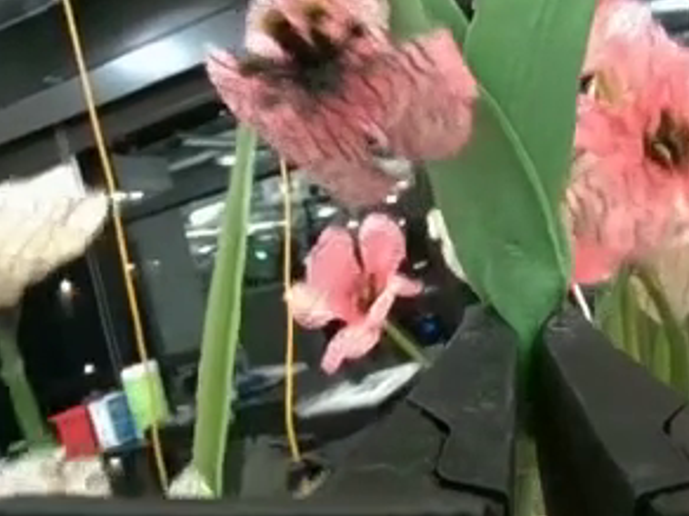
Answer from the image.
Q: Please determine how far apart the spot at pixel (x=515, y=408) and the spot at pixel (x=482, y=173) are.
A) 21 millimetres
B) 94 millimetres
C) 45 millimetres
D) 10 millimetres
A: C
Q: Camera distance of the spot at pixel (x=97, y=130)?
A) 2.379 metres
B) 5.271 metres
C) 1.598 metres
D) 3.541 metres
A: D
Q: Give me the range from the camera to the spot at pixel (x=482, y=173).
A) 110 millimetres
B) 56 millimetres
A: A
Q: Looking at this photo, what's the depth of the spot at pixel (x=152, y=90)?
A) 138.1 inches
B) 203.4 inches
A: A
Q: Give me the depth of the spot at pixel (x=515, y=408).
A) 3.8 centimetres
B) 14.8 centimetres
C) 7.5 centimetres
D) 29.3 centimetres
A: C
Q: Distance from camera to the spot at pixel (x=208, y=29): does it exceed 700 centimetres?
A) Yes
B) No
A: B
